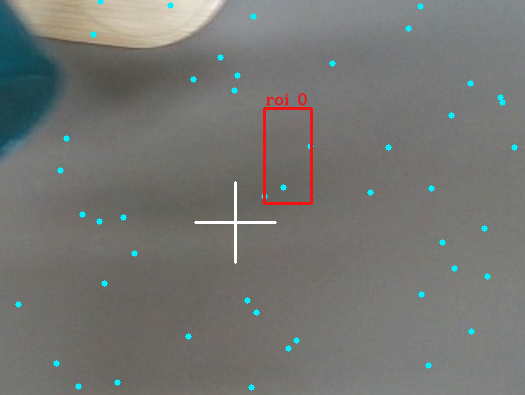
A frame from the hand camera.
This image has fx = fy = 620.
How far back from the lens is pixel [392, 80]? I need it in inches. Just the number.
18.8
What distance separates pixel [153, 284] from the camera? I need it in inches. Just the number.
20.4
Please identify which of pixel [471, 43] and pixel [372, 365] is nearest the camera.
pixel [471, 43]
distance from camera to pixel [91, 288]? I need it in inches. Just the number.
20.3
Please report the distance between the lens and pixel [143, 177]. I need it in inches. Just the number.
19.1
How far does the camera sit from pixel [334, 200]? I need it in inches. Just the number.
20.0
